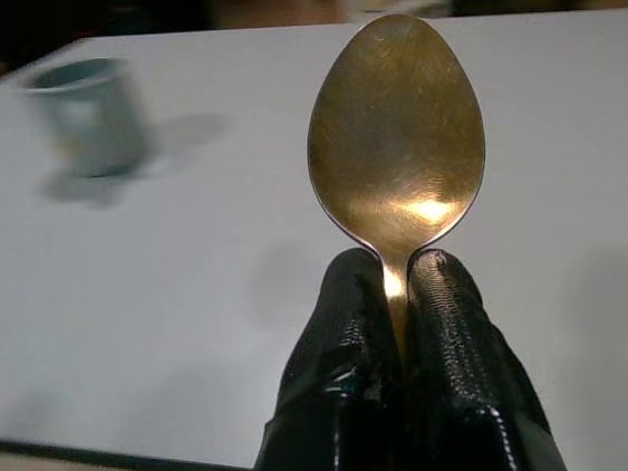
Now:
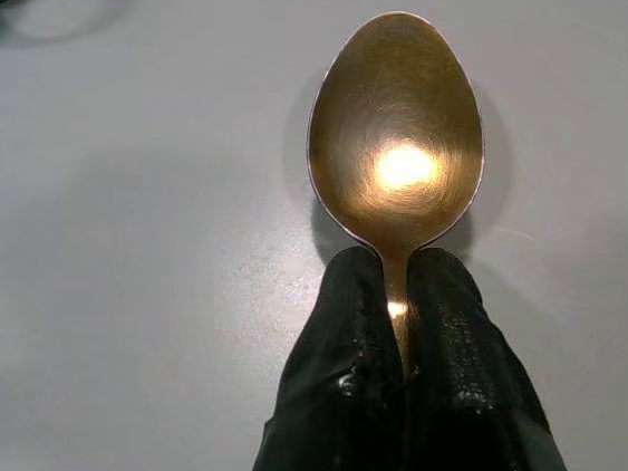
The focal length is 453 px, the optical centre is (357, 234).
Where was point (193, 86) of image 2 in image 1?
[236, 176]
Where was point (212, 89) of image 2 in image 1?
[243, 177]
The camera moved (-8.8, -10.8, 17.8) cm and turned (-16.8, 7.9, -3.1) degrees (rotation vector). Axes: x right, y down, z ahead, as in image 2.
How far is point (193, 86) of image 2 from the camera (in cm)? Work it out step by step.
Match in image 1: (236, 176)
Lens distortion: small
Without the rotation = (236, 176) rotated by (16.8, -7.9, 3.1) degrees = (159, 15)
Parallax in y = 15 − 86 = -71 px
Pixels from centre = 15 − 234 = -219 px
Depth = (focal length × move down − pixels from centre × move ahead) / parallax = (453 × (-10.8) − (-219) × 17.8) / (-71) = (-4892.4 − (-3898.2)) / (-71) = -994.2 / (-71) = 14.0 cm
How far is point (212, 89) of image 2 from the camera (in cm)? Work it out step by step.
Match in image 1: (243, 177)
Lens distortion: small
Without the rotation = (243, 177) rotated by (16.8, -7.9, 3.1) degrees = (167, 17)
Parallax in y = 17 − 89 = -72 px
Pixels from centre = 17 − 234 = -217 px
Depth = (focal length × move down − pixels from centre × move ahead) / parallax = (453 × (-10.8) − (-217) × 17.8) / (-72) = (-4892.4 − (-3862.6)) / (-72) = -1029.8 / (-72) = 14.3 cm
